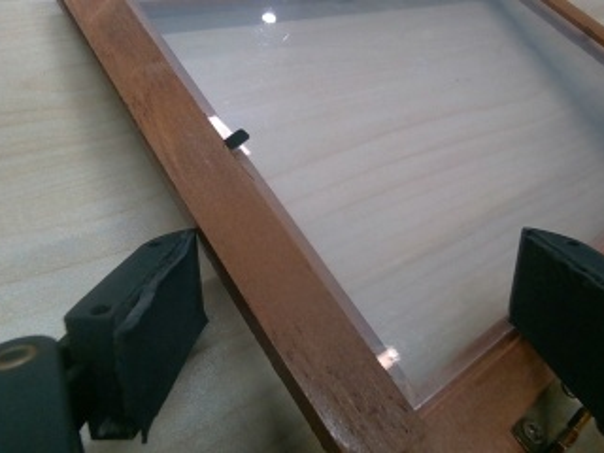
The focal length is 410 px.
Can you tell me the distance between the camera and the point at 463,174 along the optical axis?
18.1 centimetres

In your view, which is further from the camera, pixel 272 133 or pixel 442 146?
pixel 442 146

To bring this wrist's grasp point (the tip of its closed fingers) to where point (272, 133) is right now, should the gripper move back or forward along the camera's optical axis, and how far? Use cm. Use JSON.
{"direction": "forward", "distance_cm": 4.3}

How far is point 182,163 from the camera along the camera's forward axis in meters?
0.090

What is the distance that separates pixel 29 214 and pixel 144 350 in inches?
2.87

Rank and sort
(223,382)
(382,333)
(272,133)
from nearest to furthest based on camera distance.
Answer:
(223,382)
(382,333)
(272,133)

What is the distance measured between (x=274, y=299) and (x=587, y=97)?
0.271 meters

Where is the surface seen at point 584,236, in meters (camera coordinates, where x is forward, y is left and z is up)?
(0.189, -0.134, -0.005)

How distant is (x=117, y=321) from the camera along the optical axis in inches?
2.46

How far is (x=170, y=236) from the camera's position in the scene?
0.089m

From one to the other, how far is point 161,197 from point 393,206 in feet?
0.280

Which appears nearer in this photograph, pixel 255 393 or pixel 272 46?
pixel 255 393

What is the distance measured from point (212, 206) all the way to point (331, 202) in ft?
0.233

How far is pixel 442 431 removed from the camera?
0.236ft

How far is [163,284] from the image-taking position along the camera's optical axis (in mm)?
75

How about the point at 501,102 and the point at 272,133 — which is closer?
the point at 272,133

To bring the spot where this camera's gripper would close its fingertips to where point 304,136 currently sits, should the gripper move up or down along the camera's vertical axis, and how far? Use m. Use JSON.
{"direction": "up", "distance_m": 0.043}

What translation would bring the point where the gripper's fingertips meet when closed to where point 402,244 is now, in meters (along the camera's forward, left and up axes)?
(0.039, -0.025, 0.001)

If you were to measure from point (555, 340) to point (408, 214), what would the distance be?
88 mm

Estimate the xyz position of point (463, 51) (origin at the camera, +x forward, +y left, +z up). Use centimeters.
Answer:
(22.5, -9.0, 9.8)

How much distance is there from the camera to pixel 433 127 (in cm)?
18.8

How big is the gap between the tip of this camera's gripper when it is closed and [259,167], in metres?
0.053

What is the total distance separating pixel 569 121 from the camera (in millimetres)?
229

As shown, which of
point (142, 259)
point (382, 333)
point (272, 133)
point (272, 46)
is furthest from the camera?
point (272, 46)

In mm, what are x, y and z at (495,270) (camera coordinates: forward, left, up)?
(162, -78, -18)

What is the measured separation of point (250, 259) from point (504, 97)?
0.199 meters

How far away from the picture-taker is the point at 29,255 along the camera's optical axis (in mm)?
111
